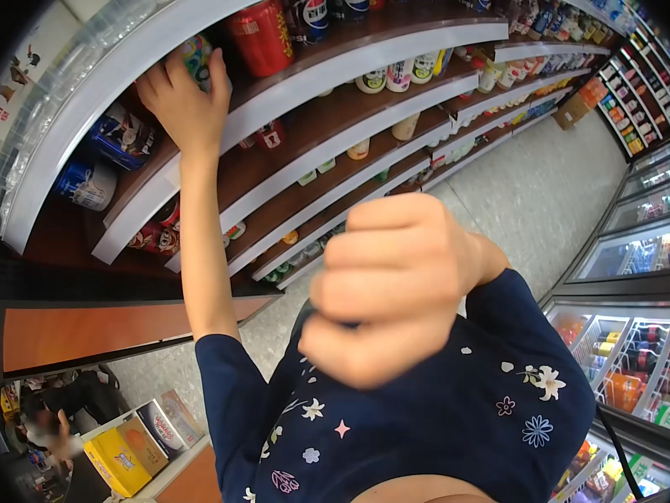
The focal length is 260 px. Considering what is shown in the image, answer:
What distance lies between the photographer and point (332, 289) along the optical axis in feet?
0.293

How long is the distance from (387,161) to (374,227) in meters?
0.739

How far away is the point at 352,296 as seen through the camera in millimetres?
88

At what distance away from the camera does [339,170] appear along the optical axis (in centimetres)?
74.3

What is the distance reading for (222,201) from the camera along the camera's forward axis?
46.6 cm

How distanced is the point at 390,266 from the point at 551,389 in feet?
0.611

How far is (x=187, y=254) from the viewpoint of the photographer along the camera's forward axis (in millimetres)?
263

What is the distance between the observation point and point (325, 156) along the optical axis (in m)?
0.478

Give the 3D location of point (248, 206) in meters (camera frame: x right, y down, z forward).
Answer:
(-0.170, -0.091, 0.482)

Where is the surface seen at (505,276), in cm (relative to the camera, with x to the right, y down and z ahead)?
(20.5, 2.7, 25.9)

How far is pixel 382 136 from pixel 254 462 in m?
0.803

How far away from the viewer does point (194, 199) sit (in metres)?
0.245

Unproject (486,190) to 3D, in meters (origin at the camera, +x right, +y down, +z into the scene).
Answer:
(1.038, -0.436, 1.517)

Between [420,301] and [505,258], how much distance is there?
0.874ft

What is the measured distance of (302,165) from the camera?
0.471 meters

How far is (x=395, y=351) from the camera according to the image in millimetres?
81
